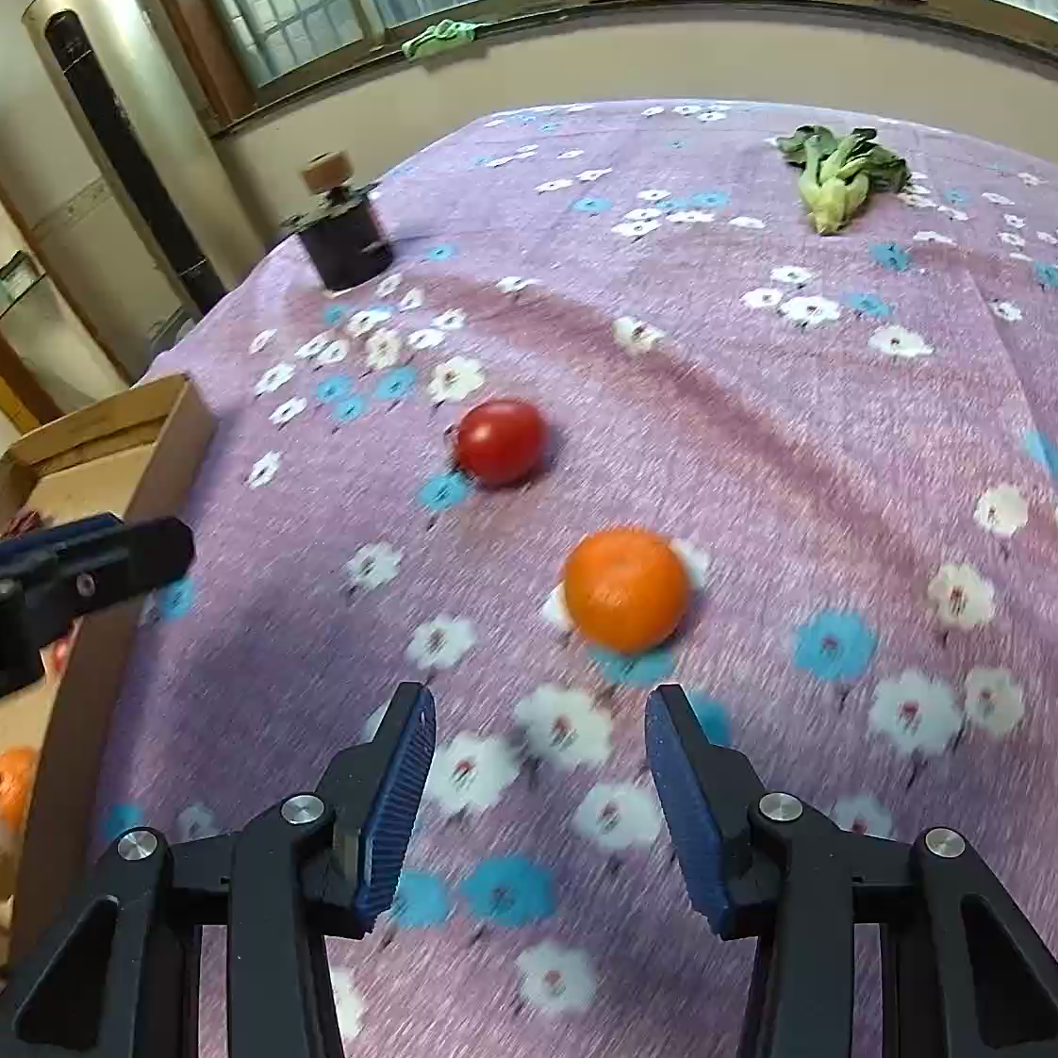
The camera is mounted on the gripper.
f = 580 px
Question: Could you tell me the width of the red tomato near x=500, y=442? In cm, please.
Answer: 3.3 cm

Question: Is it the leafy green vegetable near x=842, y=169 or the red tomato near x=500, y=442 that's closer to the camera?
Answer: the red tomato

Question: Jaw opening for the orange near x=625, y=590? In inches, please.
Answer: 1.3 in

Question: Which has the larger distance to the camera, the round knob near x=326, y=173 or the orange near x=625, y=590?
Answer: the round knob

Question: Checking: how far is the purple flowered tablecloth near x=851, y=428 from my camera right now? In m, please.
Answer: 0.180 m

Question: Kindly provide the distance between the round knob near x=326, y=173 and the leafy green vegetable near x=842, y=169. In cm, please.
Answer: 32.4 cm

